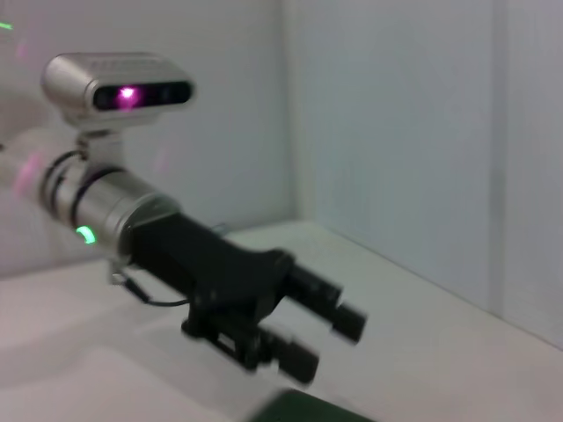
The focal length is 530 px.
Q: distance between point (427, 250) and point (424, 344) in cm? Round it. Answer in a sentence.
The actual distance between point (427, 250) and point (424, 344) is close to 14 centimeters.
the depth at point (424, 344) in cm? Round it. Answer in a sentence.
Measured from the camera, point (424, 344) is 52 centimeters away.
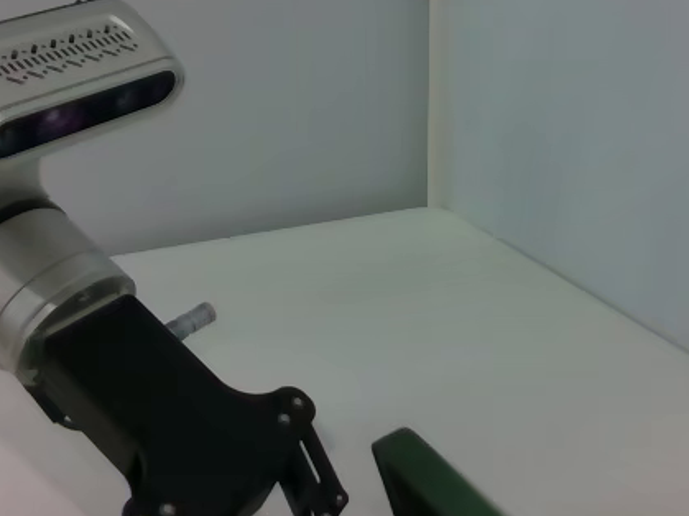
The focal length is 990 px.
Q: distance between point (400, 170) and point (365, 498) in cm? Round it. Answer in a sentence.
The actual distance between point (400, 170) and point (365, 498) is close to 41 centimeters.
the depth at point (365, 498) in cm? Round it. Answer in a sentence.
Measured from the camera, point (365, 498) is 47 centimeters away.
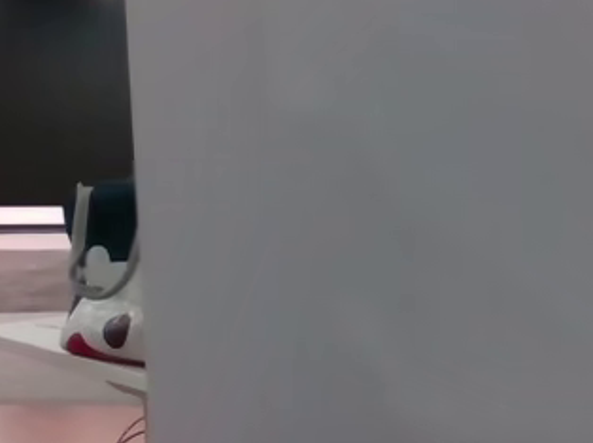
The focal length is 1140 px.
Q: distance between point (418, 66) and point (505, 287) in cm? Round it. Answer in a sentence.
The actual distance between point (418, 66) and point (505, 287) is close to 15 centimeters.
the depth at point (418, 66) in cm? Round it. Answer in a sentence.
Measured from the camera, point (418, 66) is 74 centimeters away.
